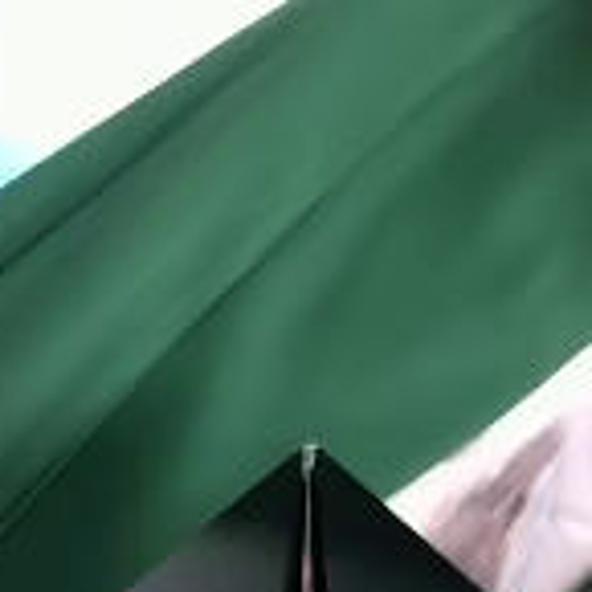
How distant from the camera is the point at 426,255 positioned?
27.7 cm

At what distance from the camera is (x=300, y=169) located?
250 mm

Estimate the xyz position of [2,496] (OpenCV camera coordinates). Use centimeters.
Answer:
(-7.7, 5.2, 25.4)

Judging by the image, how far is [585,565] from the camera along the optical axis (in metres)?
0.375

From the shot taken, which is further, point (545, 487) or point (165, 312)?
point (545, 487)

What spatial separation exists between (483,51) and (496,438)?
0.424 feet

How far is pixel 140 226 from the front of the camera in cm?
23.8

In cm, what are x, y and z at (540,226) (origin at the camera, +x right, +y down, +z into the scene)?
(7.2, -2.0, 28.9)

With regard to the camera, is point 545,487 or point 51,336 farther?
point 545,487

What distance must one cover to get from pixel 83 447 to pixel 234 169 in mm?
83

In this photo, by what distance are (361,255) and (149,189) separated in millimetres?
64

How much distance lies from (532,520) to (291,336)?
5.34 inches

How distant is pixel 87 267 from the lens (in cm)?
23.7

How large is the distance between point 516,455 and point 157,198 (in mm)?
161

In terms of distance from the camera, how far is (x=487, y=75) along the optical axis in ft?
0.855

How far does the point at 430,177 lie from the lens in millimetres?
267

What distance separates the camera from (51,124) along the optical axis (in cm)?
22.0

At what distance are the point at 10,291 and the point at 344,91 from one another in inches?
3.73

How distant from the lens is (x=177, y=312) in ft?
0.827

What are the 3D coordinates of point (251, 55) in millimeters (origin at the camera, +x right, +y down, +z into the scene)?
(-10, -56, 232)
